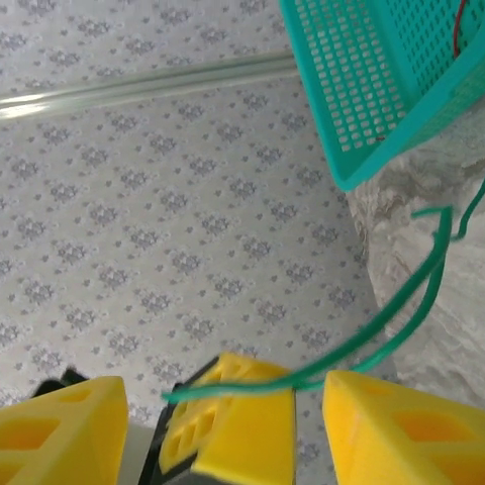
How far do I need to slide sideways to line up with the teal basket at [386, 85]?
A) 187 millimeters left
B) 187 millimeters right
B
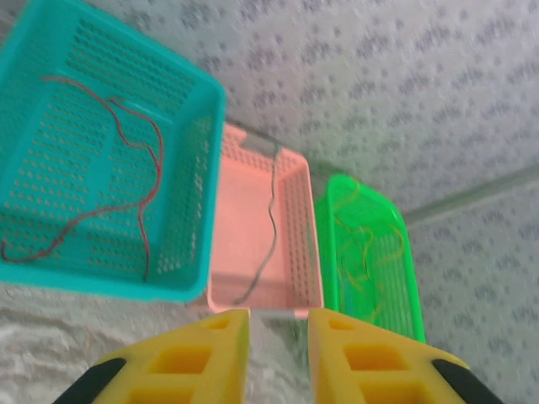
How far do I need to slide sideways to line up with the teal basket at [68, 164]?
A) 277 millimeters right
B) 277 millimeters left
B
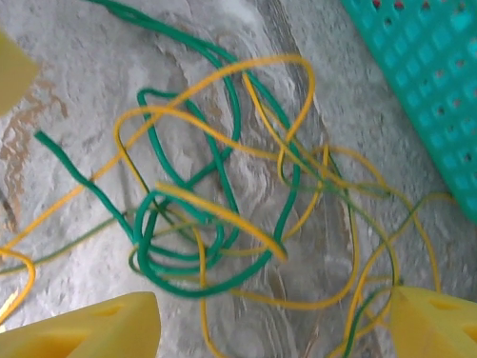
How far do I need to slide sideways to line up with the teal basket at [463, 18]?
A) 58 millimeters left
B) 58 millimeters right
B
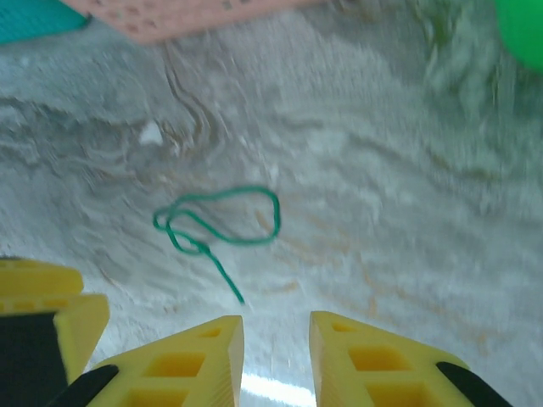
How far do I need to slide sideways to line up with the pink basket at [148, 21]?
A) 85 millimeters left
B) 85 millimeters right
A
